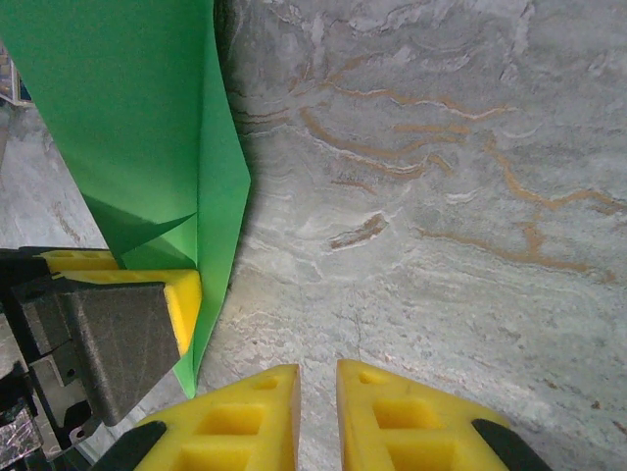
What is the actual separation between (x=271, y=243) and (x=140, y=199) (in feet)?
0.194

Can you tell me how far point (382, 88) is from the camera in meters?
0.118

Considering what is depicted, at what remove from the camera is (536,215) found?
3.69 inches

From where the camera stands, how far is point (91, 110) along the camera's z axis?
139 mm

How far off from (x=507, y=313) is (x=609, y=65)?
0.202 ft

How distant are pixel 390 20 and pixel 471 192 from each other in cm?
5.7

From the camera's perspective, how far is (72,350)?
136 mm

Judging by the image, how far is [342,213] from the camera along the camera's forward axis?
13.2 cm

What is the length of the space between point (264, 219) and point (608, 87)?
11.7 cm

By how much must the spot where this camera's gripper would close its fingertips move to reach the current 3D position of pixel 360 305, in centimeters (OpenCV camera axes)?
(1.4, -1.1, 3.8)

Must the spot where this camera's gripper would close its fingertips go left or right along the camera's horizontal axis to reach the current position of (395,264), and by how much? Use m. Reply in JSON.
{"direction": "right", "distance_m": 0.024}

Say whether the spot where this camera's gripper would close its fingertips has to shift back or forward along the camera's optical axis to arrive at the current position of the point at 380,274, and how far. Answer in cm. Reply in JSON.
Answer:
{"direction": "forward", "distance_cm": 3.2}

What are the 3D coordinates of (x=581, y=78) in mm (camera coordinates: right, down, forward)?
(60, -35, 85)

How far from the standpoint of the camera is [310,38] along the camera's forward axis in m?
0.134

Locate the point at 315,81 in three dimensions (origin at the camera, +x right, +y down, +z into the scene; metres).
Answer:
(0.000, -0.054, 0.134)

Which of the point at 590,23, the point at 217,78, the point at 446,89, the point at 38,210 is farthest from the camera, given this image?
the point at 38,210

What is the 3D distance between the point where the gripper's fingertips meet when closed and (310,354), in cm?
5.8

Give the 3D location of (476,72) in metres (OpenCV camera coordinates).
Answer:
(0.042, -0.043, 0.099)

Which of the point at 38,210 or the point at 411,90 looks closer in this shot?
the point at 411,90

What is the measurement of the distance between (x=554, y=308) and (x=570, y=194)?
2.8 centimetres

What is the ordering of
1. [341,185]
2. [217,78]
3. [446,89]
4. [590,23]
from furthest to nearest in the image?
[217,78] > [341,185] > [446,89] > [590,23]

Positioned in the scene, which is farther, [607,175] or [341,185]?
[341,185]

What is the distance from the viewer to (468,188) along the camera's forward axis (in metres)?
0.104

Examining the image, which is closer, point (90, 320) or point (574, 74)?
point (574, 74)

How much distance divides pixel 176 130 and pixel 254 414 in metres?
0.129

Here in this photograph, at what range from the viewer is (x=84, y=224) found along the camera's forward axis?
0.296 m

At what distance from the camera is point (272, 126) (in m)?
0.150
